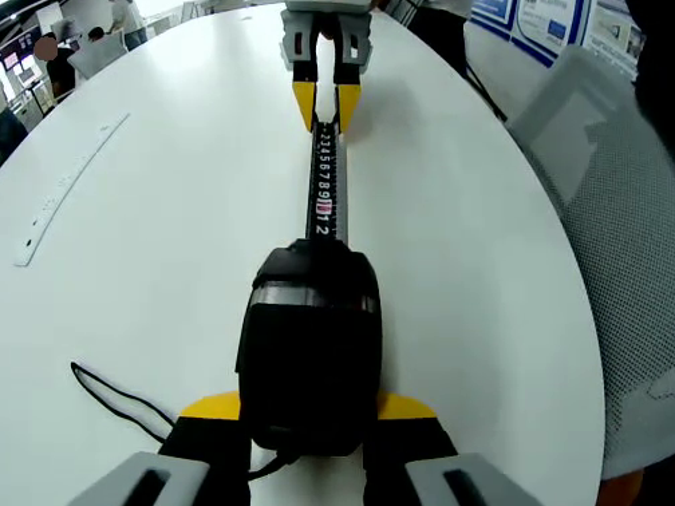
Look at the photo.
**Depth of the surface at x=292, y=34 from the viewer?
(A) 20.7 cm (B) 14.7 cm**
A

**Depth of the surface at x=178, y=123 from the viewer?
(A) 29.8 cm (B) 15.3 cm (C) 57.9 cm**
A

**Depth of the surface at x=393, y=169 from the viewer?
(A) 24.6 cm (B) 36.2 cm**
A

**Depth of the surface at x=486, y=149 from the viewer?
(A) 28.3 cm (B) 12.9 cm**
A

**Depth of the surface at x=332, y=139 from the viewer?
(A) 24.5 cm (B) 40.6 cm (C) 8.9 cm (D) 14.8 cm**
A

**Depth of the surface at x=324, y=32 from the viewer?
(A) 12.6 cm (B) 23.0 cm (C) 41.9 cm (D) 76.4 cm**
B

